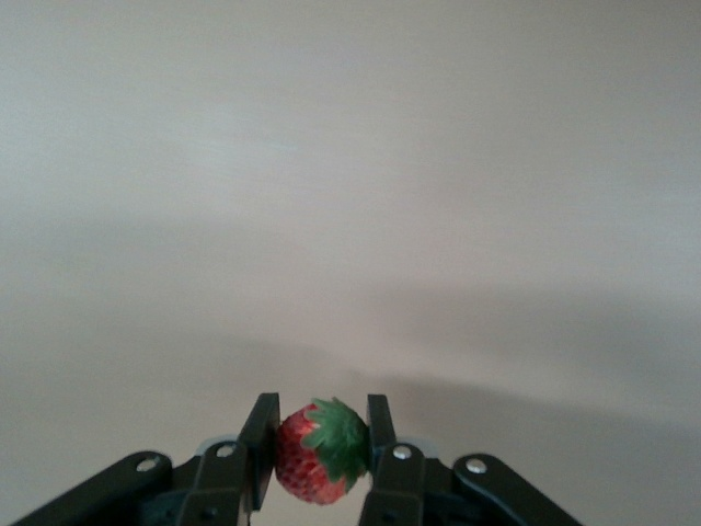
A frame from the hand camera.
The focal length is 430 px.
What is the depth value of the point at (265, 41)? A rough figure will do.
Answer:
22 cm.
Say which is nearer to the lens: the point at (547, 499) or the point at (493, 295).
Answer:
The point at (547, 499).
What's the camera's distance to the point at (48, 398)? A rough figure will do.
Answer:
27 cm.
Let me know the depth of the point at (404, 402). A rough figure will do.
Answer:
23 cm.
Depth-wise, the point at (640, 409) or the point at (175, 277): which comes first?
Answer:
The point at (640, 409).
